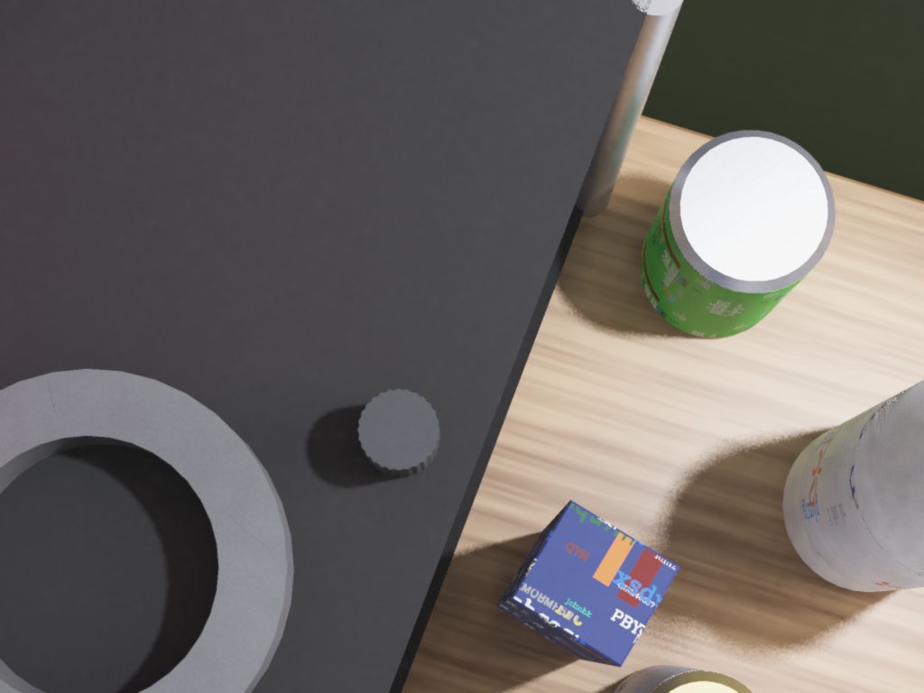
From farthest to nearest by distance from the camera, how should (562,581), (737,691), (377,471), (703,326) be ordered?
(703,326) → (737,691) → (562,581) → (377,471)

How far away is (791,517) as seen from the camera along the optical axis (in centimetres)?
82.2

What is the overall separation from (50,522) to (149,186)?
106 millimetres

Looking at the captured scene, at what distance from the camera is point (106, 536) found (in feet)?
1.821

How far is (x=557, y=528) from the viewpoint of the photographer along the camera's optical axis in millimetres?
640

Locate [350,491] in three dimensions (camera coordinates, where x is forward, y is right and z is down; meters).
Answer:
(0.557, -0.033, 0.043)

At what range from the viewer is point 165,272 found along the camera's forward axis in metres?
0.567

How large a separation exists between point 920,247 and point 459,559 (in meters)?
0.255

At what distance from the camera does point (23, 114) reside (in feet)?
1.884

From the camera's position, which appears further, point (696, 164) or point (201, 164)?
point (696, 164)

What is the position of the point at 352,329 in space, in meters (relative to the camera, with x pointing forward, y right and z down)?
(0.565, -0.033, -0.005)

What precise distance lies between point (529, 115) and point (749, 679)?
0.352m

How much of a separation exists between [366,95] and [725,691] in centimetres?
27.1

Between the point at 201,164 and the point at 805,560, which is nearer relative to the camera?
the point at 201,164

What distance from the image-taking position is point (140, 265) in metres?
0.567

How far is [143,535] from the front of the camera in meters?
0.555

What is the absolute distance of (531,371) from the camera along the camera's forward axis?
0.851 metres
